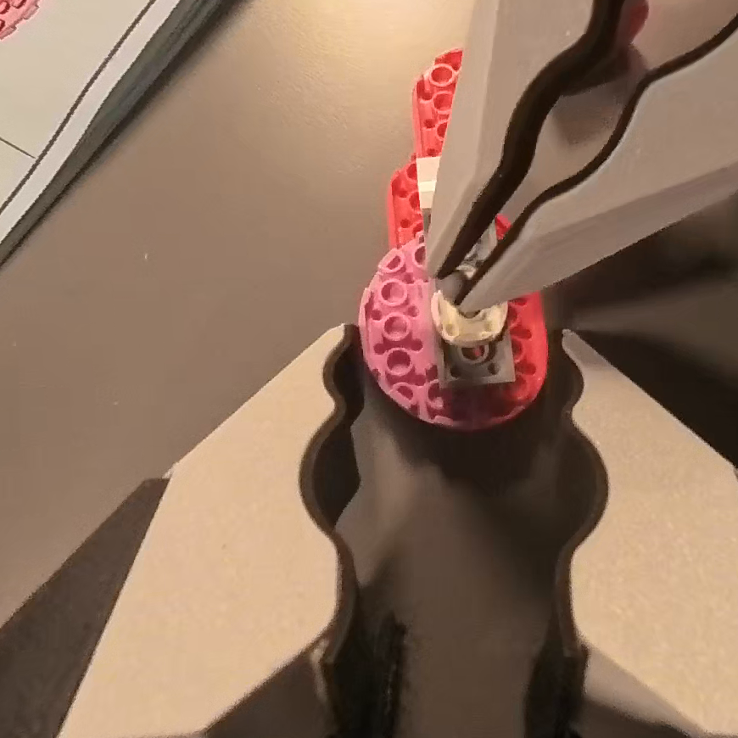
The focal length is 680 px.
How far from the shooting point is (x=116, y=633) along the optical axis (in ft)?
0.25

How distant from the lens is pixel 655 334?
0.487ft

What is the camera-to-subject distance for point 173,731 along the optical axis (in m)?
0.06

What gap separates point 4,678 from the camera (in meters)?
0.07

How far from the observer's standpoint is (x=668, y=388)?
0.14 metres

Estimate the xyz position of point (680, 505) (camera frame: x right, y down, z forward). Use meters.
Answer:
(0.041, 0.018, 0.084)

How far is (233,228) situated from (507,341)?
74 mm

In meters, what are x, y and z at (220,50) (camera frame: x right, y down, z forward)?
(-0.036, -0.082, 0.193)

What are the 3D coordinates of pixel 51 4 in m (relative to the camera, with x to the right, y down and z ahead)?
(-0.078, -0.092, 0.195)

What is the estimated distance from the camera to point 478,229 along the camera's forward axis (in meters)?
0.12

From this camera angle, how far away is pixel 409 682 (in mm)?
133

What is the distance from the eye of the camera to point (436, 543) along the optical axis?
0.14 meters

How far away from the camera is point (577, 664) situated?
6.7 centimetres
